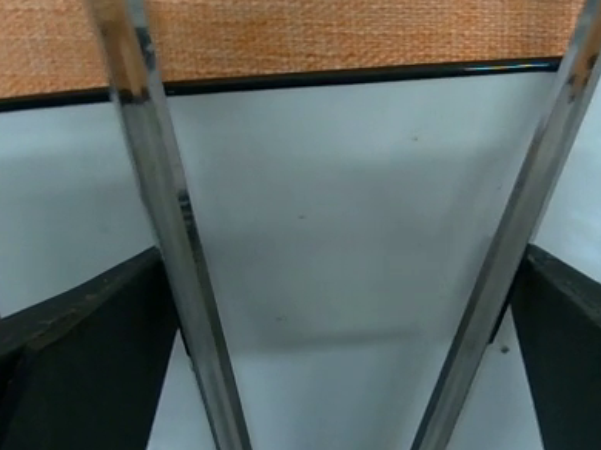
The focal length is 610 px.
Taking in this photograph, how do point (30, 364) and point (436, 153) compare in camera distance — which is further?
point (436, 153)

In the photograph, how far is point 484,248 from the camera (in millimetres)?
147

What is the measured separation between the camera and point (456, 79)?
133mm

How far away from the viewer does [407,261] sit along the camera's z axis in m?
0.15

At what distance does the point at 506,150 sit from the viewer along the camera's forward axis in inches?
5.40

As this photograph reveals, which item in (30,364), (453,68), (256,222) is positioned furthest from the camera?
(256,222)

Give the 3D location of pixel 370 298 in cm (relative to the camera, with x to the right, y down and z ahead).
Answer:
(1.8, 1.9, 15.6)

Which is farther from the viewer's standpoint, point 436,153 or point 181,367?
point 181,367

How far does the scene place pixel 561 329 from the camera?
106 millimetres

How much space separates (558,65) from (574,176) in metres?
0.03

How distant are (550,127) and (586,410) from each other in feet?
0.21

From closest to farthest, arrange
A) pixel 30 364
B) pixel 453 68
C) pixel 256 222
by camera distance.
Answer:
pixel 30 364
pixel 453 68
pixel 256 222

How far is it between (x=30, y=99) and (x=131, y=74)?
23 millimetres

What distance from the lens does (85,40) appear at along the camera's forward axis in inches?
5.96

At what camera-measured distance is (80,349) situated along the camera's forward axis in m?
0.10

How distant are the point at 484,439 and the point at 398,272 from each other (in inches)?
2.13

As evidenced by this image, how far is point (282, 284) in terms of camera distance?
157mm

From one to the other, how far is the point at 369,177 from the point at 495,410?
0.07 m

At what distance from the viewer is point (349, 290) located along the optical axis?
15.6 centimetres

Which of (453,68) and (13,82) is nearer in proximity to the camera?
(453,68)

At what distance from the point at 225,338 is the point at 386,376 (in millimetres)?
44

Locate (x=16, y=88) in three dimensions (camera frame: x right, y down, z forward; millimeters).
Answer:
(-72, -35, 160)

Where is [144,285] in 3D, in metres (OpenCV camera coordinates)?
(-0.032, 0.012, 0.131)
